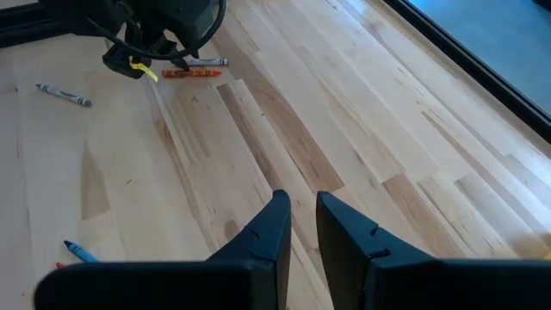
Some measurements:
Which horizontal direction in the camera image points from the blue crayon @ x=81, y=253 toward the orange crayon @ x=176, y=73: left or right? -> Right
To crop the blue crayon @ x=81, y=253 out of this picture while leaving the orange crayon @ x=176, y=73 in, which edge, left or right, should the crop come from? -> Left
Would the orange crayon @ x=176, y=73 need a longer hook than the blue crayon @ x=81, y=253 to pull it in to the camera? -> Yes
